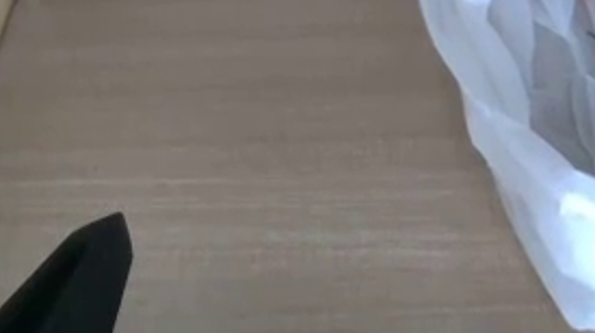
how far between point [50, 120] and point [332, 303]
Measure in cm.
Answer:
Approx. 24.6 cm.
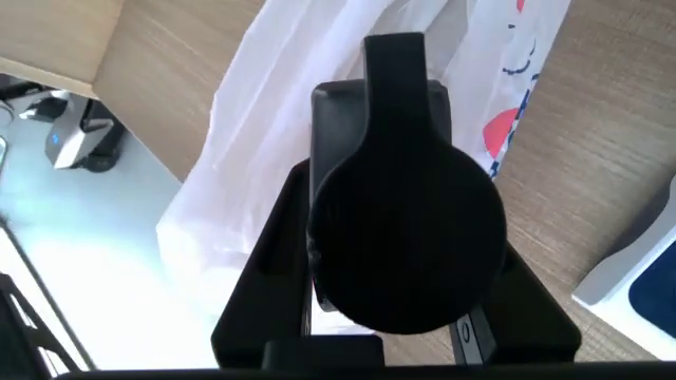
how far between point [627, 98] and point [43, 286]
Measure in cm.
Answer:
Approx. 235.3 cm.
